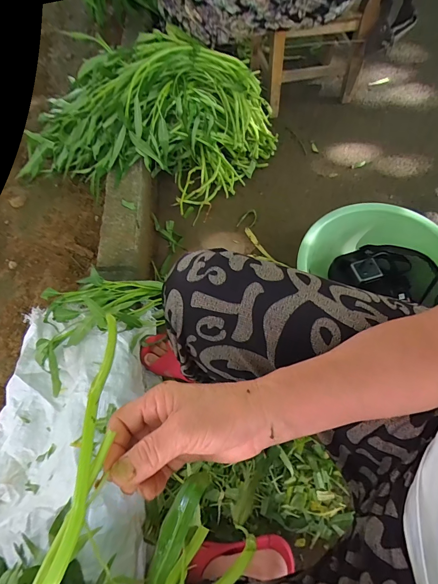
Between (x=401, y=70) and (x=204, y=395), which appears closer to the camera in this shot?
(x=204, y=395)

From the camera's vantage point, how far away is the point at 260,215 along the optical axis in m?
1.06

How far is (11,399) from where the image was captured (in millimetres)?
703

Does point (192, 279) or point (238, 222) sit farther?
point (238, 222)

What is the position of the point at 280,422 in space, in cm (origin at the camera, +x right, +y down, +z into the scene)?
(4.7, 9.9, 25.4)

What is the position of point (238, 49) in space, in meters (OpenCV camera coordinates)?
(0.098, -1.210, 1.669)

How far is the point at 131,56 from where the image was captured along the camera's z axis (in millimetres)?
899

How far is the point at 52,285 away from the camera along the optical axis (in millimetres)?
893

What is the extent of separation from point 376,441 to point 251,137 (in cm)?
102.4

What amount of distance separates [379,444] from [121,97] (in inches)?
36.15

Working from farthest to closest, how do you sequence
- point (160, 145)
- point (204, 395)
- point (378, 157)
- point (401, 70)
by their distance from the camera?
point (401, 70), point (378, 157), point (160, 145), point (204, 395)

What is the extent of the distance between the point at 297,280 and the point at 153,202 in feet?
2.60

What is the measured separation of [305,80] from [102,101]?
3.048 ft

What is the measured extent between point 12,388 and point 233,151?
90.5 centimetres

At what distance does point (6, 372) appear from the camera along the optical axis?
0.78 meters

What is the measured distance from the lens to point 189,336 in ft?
1.11

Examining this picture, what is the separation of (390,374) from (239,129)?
97.2cm

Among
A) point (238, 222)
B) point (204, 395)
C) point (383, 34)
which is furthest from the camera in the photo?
point (383, 34)

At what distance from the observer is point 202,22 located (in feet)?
3.02

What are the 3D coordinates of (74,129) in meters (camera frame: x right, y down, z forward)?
(-0.410, -0.462, 0.949)

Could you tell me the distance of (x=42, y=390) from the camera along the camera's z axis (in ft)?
2.32

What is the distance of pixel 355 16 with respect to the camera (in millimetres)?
1381

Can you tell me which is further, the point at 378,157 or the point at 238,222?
the point at 378,157
